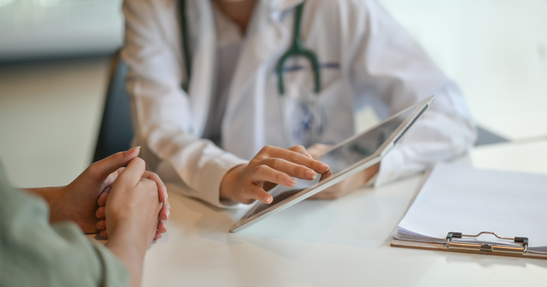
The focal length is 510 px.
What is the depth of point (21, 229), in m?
0.343
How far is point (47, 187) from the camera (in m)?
0.504
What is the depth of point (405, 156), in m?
0.696
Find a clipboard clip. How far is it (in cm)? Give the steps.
Location: (486, 245)
Edges: (446, 241), (527, 246)
Apparent size = sqrt((527 - 446)^2 + (246 - 241)^2) = 81 px
Real size: about 7.5 cm
Distance = focal length * real size / apparent size = 510 * 7.5 / 81 = 47.2 cm
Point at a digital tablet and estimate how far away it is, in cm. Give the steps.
Location: (339, 163)
Edges: (231, 232), (433, 97)
Apparent size = sqrt((433 - 231)^2 + (232 - 97)^2) = 243 px
Real size: about 24.2 cm
Distance = focal length * real size / apparent size = 510 * 24.2 / 243 = 50.8 cm
